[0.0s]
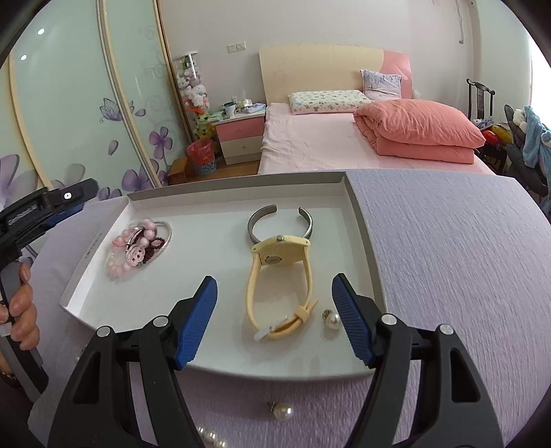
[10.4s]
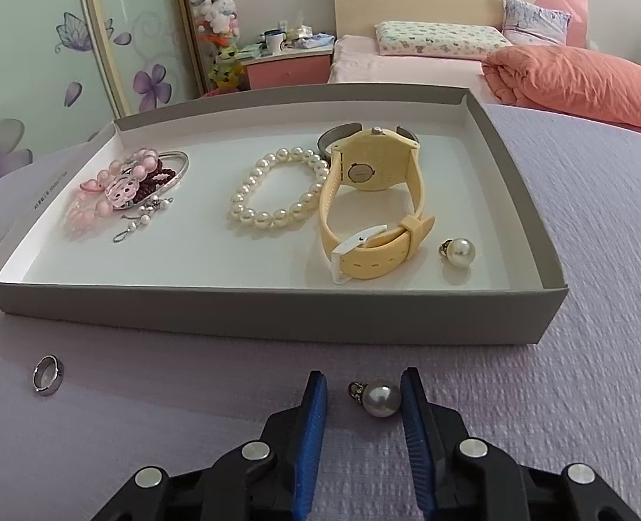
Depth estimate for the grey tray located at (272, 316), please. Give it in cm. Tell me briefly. Approximately 12.6 centimeters.
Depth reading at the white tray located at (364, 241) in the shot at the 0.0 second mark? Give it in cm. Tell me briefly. About 16.8 centimeters.
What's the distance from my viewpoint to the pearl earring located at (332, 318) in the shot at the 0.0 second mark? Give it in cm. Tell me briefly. Estimated at 13.7 centimeters.
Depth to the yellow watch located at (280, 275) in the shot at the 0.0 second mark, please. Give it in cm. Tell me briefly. Approximately 18.3 centimeters.
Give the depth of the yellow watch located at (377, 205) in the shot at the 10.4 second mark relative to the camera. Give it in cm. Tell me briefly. 19.4 centimeters or so.
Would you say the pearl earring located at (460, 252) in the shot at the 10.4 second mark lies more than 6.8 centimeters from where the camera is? yes
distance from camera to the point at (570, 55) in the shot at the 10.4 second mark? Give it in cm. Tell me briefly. Roughly 78.3 centimeters.
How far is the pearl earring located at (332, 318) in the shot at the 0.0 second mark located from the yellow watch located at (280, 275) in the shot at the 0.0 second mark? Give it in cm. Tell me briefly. The distance is about 6.2 centimeters.
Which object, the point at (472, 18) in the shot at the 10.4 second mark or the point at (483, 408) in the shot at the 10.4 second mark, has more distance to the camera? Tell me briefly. The point at (472, 18) in the shot at the 10.4 second mark lies farther out.
